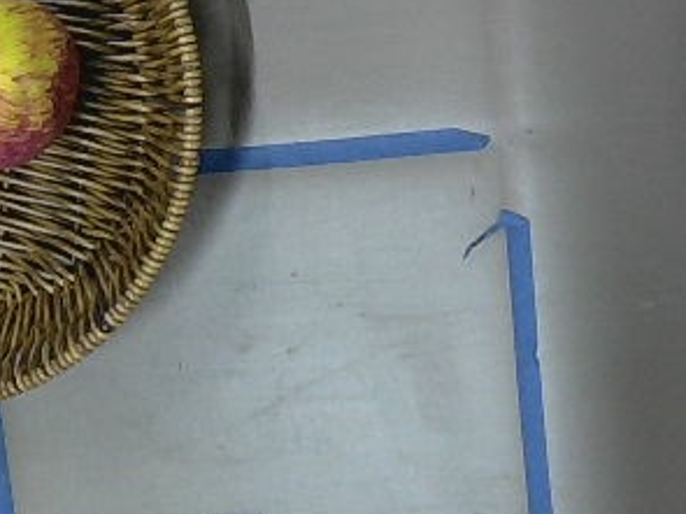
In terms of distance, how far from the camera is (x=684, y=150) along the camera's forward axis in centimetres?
42.1

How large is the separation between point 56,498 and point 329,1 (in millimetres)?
251

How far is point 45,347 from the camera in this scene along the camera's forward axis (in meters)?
0.468

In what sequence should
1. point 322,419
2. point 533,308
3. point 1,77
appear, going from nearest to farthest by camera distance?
point 1,77
point 533,308
point 322,419

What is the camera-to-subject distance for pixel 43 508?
513 millimetres

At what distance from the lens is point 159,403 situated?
0.491 meters

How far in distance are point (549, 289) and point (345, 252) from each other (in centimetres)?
8.7

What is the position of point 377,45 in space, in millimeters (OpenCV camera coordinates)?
(14, -86, 440)

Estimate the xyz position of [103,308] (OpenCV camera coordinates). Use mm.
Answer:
(-96, 20, 461)

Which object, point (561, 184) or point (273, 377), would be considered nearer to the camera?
point (561, 184)

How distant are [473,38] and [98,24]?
0.154 metres

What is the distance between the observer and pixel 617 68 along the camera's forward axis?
42.0cm

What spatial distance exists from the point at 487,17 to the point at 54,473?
0.276 meters

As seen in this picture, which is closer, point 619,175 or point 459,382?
point 619,175

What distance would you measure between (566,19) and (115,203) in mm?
202

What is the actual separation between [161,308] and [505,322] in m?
0.148

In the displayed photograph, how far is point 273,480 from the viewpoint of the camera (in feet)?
1.597

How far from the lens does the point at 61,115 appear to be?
17.47 inches

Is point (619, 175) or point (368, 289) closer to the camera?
point (619, 175)

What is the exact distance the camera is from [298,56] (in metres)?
0.448

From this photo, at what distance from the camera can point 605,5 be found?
41.7cm

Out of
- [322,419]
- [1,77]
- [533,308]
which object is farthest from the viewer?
[322,419]

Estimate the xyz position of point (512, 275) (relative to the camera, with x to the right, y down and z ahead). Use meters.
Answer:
(0.070, 0.008, 0.446)
